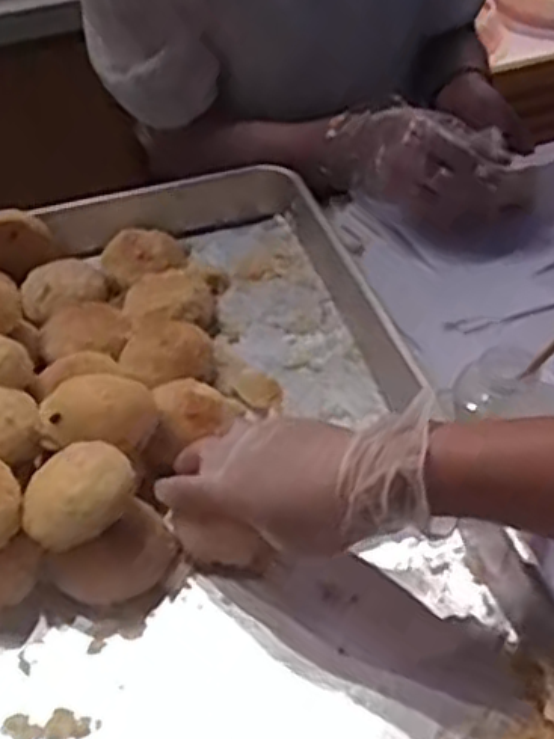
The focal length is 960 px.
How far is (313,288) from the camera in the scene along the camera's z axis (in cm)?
75.2

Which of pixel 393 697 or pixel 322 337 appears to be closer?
pixel 393 697

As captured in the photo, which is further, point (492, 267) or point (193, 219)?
point (193, 219)

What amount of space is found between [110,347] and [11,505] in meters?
0.186

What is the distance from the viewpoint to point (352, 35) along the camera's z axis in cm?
88.6

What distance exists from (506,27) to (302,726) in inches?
63.02

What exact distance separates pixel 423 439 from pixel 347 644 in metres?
0.137

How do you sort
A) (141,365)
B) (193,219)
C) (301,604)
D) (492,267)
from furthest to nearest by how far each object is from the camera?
(193,219)
(492,267)
(141,365)
(301,604)

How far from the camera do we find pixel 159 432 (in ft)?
2.001

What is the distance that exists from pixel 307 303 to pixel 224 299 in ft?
0.221

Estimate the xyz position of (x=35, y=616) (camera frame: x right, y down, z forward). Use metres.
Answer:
(-0.135, 0.138, 0.543)

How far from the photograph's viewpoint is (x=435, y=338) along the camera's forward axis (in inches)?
28.22

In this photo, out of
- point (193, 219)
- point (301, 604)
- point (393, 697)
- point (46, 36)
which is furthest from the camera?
point (46, 36)

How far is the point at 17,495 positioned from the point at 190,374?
0.523ft

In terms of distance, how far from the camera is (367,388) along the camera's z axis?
0.659 metres

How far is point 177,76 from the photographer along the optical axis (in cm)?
85.2

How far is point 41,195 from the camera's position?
56.44 inches

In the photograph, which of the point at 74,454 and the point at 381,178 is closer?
the point at 74,454

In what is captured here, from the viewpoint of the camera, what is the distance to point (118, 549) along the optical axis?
546 millimetres

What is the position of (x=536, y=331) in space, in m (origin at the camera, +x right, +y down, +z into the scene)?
(0.192, -0.029, 0.705)

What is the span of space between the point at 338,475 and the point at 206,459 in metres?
0.100

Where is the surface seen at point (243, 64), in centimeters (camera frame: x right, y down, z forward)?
(-3.1, -28.8, 89.1)

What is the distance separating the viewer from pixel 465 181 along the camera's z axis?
74.3 centimetres
